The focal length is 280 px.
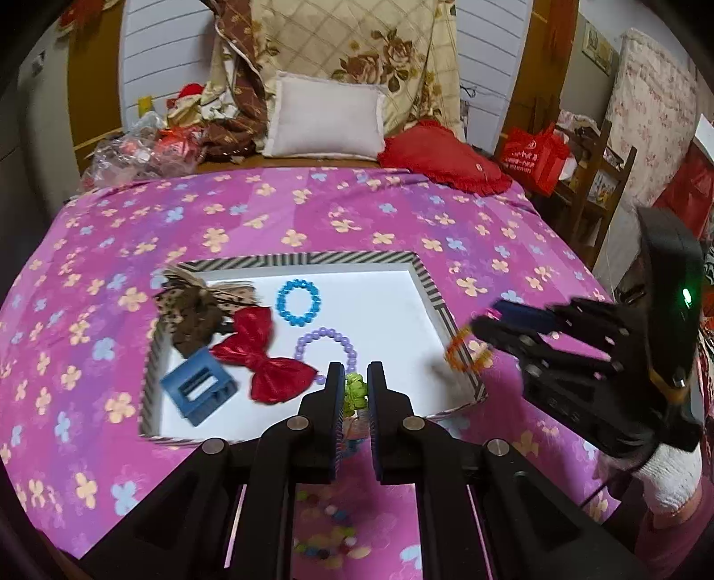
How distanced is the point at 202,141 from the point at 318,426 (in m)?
0.959

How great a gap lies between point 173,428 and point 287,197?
0.449 metres

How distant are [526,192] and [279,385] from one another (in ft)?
4.154

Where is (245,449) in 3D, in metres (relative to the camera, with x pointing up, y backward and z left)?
(-0.044, -0.068, 0.033)

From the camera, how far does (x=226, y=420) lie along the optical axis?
225 millimetres

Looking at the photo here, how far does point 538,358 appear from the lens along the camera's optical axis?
130 millimetres

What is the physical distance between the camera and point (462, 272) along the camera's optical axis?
429 mm

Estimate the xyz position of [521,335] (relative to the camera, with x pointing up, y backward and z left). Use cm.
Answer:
(-2.3, -15.2, -10.5)

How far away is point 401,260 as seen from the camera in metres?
0.388

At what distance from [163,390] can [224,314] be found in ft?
0.372

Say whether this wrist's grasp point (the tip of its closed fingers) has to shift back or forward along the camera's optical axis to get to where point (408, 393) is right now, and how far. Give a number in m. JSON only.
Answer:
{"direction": "forward", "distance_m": 0.143}

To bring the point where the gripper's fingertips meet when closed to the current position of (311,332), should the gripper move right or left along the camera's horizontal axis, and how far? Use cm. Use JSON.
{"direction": "left", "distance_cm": 5.1}

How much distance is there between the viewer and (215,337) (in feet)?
0.930

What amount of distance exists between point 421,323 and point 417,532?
24.5cm

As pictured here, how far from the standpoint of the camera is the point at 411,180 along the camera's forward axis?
0.645m

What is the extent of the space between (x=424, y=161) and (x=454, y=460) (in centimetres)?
81.8

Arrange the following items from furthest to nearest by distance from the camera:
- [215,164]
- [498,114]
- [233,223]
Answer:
1. [498,114]
2. [215,164]
3. [233,223]

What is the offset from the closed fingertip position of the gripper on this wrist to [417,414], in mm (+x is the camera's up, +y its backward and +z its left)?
(-82, -128, -61)

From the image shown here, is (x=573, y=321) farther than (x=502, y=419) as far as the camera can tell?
No

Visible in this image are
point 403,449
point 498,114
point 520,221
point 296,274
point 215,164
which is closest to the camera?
point 403,449

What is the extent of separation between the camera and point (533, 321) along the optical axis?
0.171m

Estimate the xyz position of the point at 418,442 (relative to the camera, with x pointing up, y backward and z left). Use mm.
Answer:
(-42, -72, -18)

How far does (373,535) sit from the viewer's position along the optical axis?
0.171 metres

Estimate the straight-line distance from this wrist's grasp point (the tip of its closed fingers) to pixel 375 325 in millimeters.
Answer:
200

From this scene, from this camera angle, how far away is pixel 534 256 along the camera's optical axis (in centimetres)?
51.8

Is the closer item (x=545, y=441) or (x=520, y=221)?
(x=545, y=441)

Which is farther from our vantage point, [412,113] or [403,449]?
[412,113]
